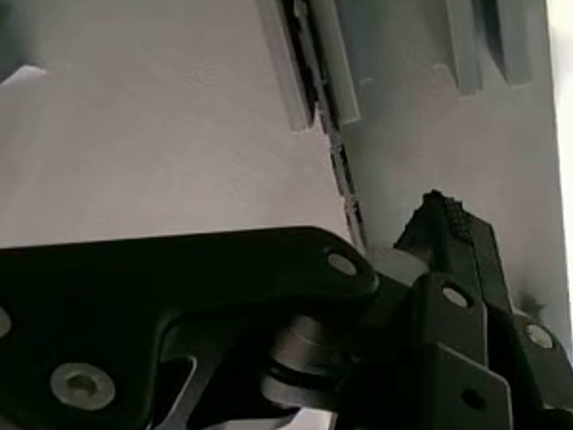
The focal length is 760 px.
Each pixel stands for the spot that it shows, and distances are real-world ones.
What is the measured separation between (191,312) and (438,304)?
4.0cm

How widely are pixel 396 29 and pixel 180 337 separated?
4.09 inches

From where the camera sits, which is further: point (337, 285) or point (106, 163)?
point (106, 163)

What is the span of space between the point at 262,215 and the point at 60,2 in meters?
0.066

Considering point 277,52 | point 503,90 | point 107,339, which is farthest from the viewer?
point 503,90

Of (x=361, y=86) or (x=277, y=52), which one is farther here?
(x=361, y=86)

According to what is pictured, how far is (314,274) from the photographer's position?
11.2cm

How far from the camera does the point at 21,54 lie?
184 millimetres

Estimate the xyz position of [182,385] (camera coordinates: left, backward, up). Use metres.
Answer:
(0.014, -0.101, -0.023)

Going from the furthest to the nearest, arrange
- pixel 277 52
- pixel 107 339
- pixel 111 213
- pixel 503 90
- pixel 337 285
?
pixel 111 213 → pixel 503 90 → pixel 277 52 → pixel 337 285 → pixel 107 339

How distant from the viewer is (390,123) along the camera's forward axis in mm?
185

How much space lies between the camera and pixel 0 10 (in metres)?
0.180

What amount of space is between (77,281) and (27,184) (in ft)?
0.377

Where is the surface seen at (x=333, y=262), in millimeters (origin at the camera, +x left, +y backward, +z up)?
(-7, -117, -7)

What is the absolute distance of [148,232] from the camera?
20.3 cm

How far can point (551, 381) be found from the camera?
0.364 ft

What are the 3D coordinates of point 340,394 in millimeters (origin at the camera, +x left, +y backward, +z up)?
(-8, -112, -27)

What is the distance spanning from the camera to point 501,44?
0.151 m

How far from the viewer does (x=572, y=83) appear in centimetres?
18.2

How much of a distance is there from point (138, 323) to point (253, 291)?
0.062 ft

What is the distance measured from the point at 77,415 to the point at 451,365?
4.7 centimetres

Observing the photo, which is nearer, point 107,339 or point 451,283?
point 107,339

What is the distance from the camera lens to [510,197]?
0.627 feet
